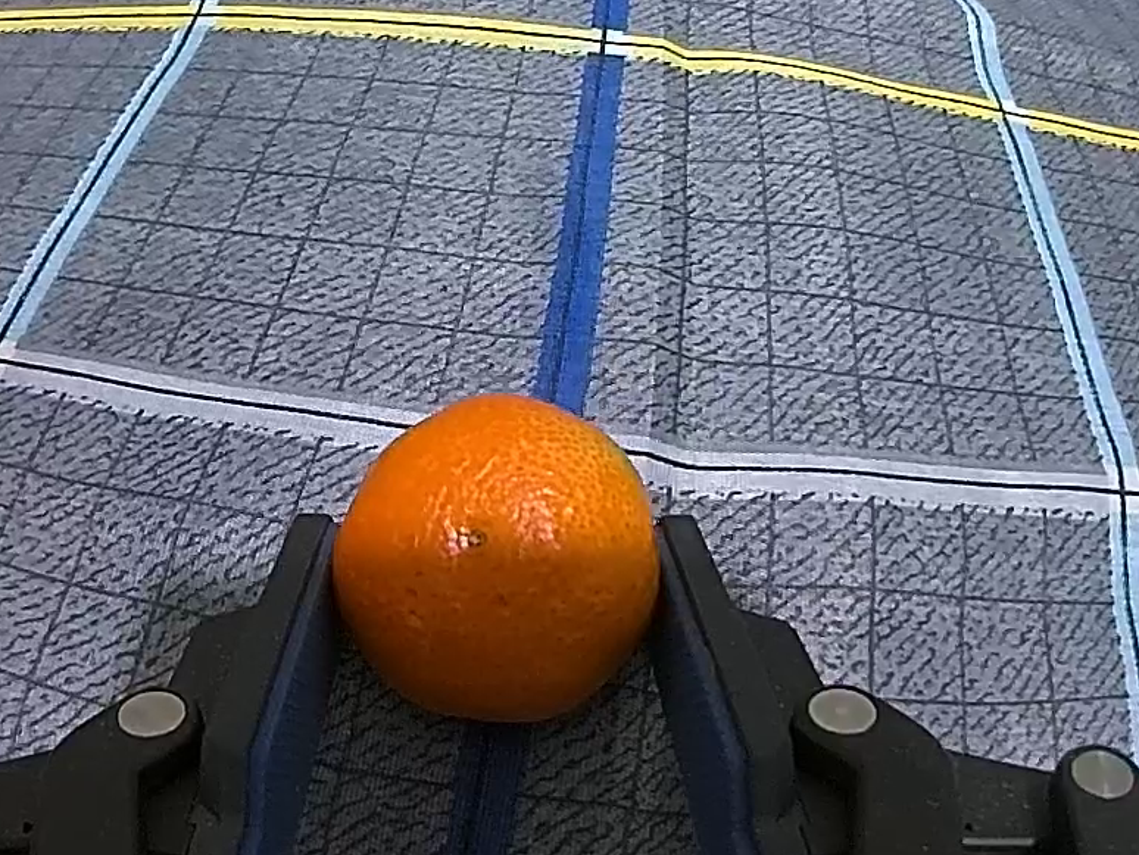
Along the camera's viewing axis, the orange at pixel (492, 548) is 0.096 meters out.
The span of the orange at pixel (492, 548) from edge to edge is 0.038 meters.
